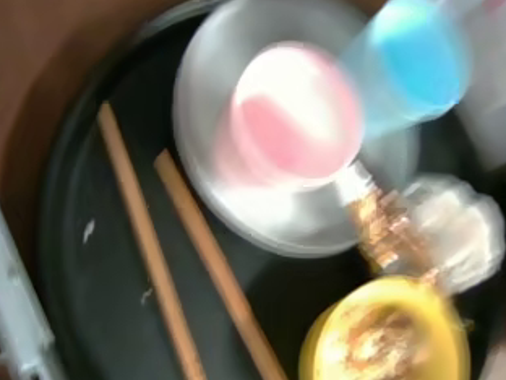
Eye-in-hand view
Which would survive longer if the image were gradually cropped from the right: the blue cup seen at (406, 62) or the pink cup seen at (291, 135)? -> the pink cup
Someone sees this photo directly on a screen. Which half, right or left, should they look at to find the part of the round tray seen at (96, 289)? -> left
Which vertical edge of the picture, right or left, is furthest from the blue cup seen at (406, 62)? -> left
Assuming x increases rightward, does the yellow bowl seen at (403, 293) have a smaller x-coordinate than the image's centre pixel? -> no
